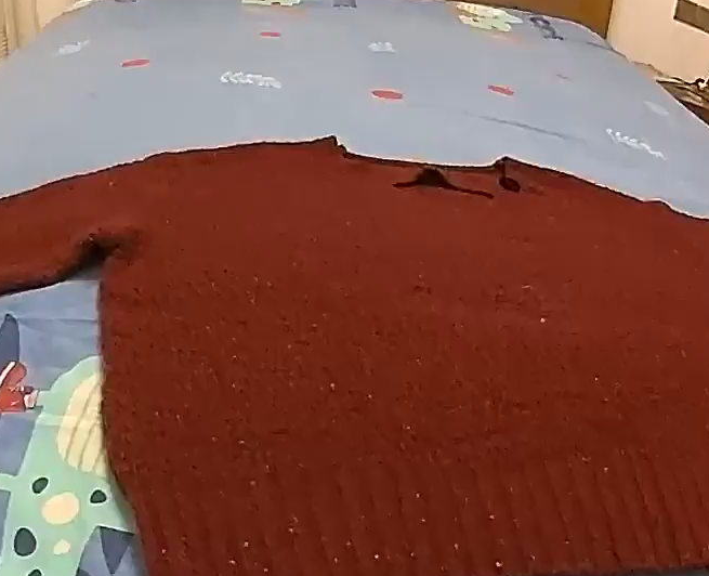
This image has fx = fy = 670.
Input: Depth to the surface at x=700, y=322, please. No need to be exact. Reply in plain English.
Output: I'd estimate 440 millimetres.
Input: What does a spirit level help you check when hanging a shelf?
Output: A spirit level shows whether the shelf is perfectly horizontal.
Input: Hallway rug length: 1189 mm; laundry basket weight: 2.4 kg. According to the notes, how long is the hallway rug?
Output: The hallway rug is 1189 mm long.
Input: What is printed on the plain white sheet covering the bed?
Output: The sheet is blue, not plain white; it has cartoon prints.
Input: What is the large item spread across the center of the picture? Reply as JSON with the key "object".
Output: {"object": "sweater"}
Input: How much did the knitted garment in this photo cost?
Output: The photo can't tell us what the garment cost.
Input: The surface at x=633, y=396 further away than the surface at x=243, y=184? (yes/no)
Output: No
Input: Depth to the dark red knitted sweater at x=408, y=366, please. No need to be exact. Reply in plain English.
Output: The camera is 345 millimetres from the dark red knitted sweater at x=408, y=366.
